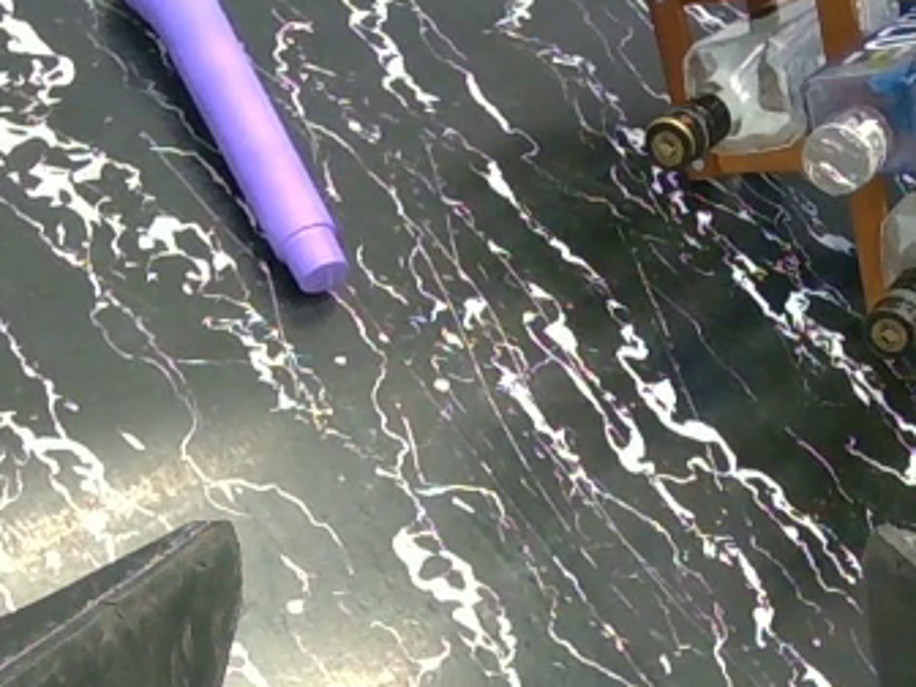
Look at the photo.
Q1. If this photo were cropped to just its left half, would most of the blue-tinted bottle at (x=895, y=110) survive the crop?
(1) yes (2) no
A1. (2)

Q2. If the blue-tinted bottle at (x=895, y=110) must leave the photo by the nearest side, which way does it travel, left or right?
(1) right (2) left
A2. (1)

